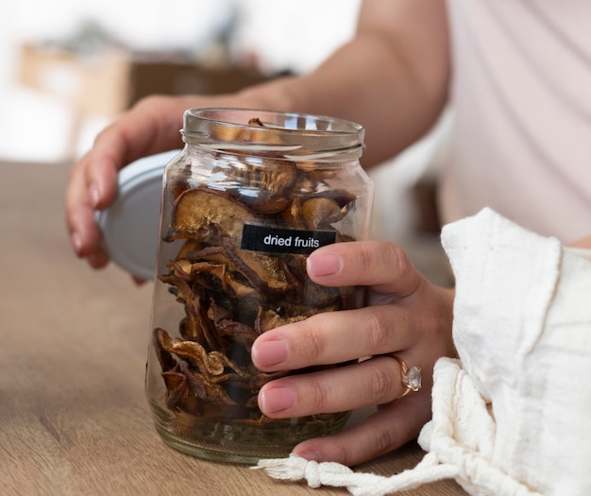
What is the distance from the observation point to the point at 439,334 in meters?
0.55

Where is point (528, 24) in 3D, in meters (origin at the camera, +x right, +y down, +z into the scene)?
(0.28, -0.27, 0.97)

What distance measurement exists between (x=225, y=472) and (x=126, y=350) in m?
0.25

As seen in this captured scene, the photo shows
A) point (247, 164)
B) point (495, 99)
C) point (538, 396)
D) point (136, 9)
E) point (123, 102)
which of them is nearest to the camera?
point (538, 396)

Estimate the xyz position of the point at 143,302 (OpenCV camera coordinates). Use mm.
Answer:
(-161, 58, 862)

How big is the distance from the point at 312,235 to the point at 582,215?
18.8 inches

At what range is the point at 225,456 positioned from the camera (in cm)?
49

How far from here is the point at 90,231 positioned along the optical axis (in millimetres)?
737

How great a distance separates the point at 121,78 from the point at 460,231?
12.5 ft

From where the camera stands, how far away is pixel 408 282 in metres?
0.54

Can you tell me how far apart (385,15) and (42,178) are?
65cm

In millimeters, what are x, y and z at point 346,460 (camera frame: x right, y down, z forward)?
(32, 132, 507)

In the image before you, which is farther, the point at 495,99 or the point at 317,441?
the point at 495,99

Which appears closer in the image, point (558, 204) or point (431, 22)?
point (558, 204)

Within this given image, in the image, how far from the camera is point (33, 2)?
462cm

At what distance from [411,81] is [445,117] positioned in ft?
4.75

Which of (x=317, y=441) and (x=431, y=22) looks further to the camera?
(x=431, y=22)

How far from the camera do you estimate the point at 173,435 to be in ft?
1.67

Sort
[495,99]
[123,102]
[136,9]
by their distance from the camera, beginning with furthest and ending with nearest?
[136,9] → [123,102] → [495,99]

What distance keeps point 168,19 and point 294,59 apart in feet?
2.56

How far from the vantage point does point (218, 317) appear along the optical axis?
47 cm

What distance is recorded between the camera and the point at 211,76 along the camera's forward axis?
4.02 meters

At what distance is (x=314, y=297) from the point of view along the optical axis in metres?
0.49
